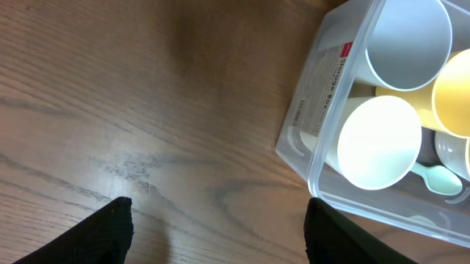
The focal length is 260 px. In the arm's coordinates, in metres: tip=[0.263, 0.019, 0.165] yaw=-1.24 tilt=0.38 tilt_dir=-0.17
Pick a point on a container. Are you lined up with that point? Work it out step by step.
Container: at (332, 61)
Spot straight below the gripper: (180, 131)
Offset right in the image ≈ 0.122 m
Offset up in the image ≈ 0.068 m
Image right, in the arm's axes = (cos(yaw), sin(yaw)) = (cos(-1.24), sin(-1.24)) = (0.325, -0.946)
Image up, in the arm's axes = (-sin(yaw), cos(yaw)) = (0.946, 0.325)
Move = offset right × image right + offset up × image up = 0.122 × (0.325, -0.946) + 0.068 × (0.946, 0.325) = (0.104, -0.093) m
Target = tip + move = (0.263, 0.019) + (0.104, -0.093) = (0.367, -0.074) m
Length of the move = √(0.104² + (-0.093)²) = 0.140 m
Lined up (within 0.02 m)? 0.140 ≥ 0.02, so no
